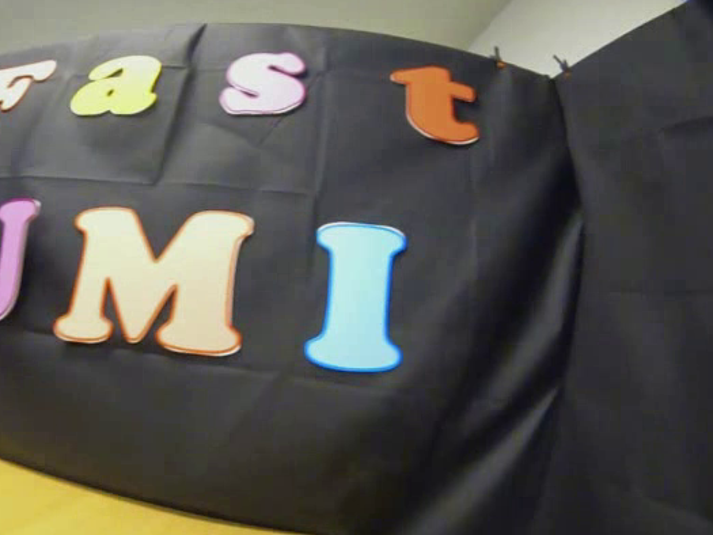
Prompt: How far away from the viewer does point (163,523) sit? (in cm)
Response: Point (163,523) sits about 57.5 cm away.

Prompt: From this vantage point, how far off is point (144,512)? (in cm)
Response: Close to 59.4 cm.

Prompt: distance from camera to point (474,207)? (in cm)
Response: The camera is 91.0 cm from point (474,207).

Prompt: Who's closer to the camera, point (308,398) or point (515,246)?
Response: Pretty sure it's point (308,398).

